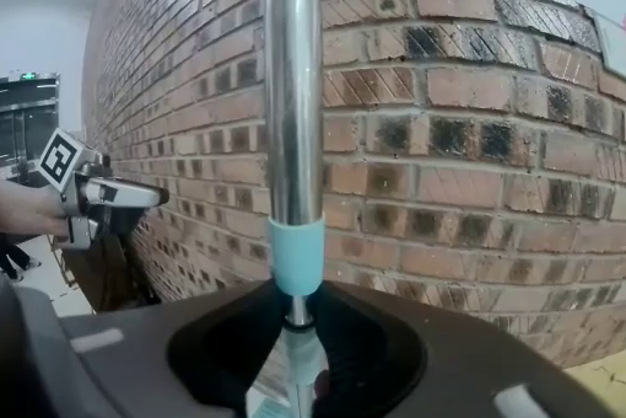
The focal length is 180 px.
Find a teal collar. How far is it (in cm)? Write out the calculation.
Position in the image: (292, 257)
Endpoints: (271, 256), (323, 256)
Span in pixels = 323 - 271 = 52 px
Real span ~ 2.5 cm
Depth = focal length * real span / span in pixels = 180 * 2.5 / 52 = 8.7 cm
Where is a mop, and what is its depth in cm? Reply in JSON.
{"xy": [292, 67], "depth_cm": 6.0}
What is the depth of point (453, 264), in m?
0.218
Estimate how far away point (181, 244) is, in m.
0.581
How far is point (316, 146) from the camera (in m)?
0.071
